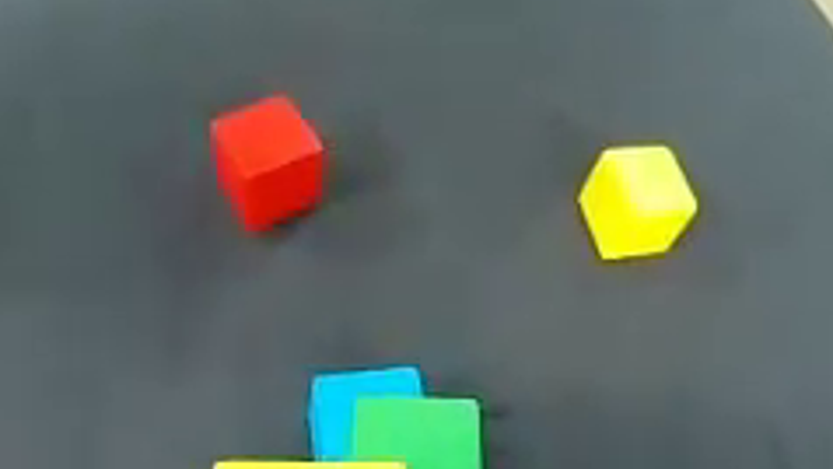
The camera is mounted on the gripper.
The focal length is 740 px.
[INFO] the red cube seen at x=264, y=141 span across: 3.6 centimetres.
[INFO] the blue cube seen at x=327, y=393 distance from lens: 20.3 centimetres.
